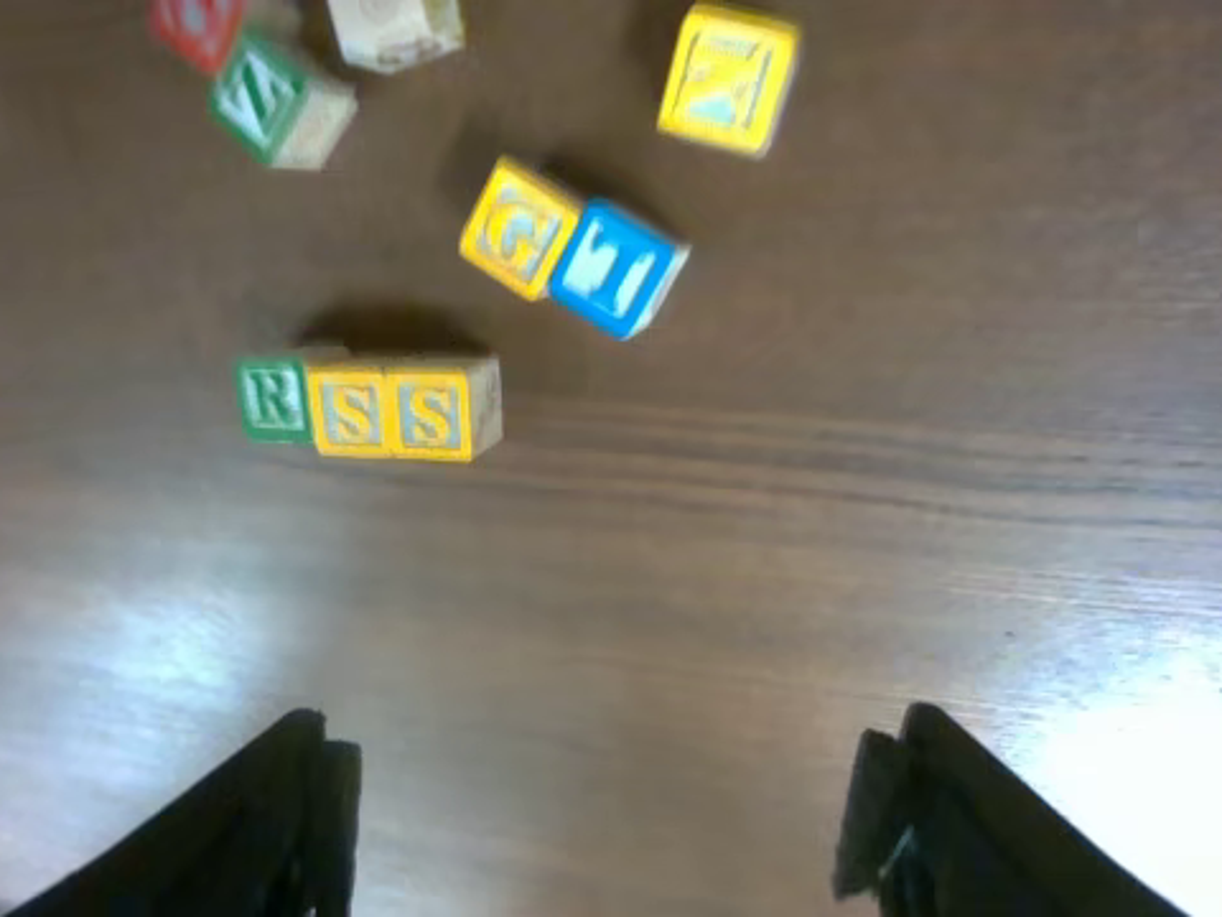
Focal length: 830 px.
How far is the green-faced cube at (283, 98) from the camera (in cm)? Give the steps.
True span ≈ 3.3 cm
Endpoints: (252, 149), (306, 63)
Span in the image = sqrt((306 - 252)^2 + (149 - 63)^2) = 102 px
Depth = focal length * true span / span in the image = 830 * 3.3 / 102 = 26.9 cm
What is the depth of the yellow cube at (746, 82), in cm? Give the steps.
True span ≈ 3.3 cm
Endpoints: (672, 63), (788, 93)
Span in the image = sqrt((788 - 672)^2 + (93 - 63)^2) = 120 px
Depth = focal length * true span / span in the image = 830 * 3.3 / 120 = 22.8 cm
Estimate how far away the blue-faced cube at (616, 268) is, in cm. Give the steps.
True span ≈ 3.2 cm
Endpoints: (590, 318), (641, 222)
Span in the image = sqrt((641 - 590)^2 + (318 - 222)^2) = 109 px
Depth = focal length * true span / span in the image = 830 * 3.2 / 109 = 24.4 cm
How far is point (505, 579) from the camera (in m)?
0.326
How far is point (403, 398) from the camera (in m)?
0.282
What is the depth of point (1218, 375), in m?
0.235
